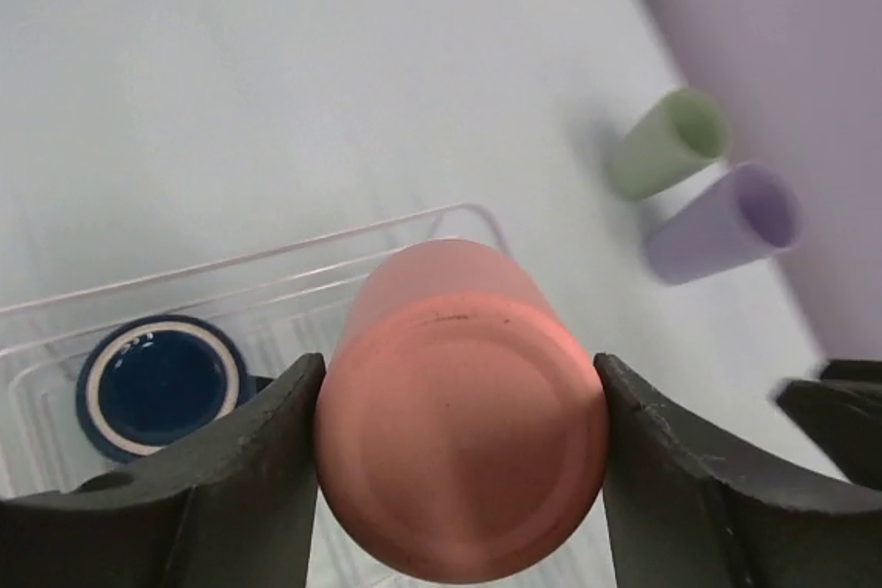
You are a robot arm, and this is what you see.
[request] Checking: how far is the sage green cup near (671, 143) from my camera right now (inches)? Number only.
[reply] 20.9
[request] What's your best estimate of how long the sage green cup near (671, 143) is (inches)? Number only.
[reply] 4.6
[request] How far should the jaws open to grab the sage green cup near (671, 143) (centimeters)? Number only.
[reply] 7.0
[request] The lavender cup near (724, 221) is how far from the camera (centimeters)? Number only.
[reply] 50.6
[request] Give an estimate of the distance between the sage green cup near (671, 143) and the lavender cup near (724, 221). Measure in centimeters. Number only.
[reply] 8.6
